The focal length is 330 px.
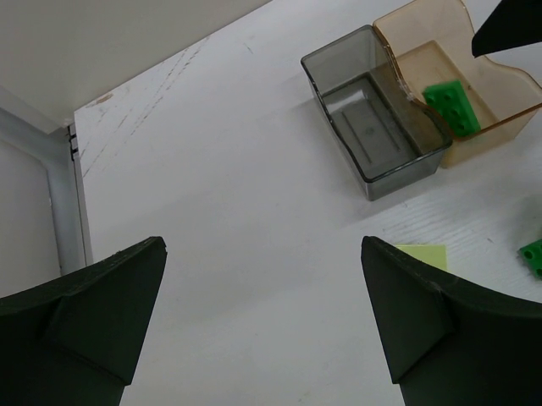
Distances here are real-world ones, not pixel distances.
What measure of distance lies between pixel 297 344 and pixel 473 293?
0.866 ft

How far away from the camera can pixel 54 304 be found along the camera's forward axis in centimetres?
7.8

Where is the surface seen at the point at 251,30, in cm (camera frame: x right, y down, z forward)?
(-3.2, -25.3, 47.0)

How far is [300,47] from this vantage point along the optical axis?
435 mm

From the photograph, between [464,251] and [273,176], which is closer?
[464,251]

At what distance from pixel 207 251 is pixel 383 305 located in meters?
0.283

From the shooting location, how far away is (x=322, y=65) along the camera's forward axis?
1.173 feet

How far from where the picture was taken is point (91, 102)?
1.704 ft

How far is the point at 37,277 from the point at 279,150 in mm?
372

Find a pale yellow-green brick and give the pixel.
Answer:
(421, 253)

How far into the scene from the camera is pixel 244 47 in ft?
1.520

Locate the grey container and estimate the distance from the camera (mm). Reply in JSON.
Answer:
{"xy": [373, 127], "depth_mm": 368}

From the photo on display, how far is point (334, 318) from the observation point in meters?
0.317

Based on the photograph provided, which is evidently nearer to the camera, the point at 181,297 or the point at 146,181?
the point at 181,297

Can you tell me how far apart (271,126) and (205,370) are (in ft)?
0.931

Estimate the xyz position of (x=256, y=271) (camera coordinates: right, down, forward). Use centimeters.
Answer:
(-1.8, 6.9, 35.4)

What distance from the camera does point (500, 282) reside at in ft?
0.942

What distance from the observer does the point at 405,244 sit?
32.0 centimetres

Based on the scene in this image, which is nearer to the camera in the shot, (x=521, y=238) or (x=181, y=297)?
(x=521, y=238)
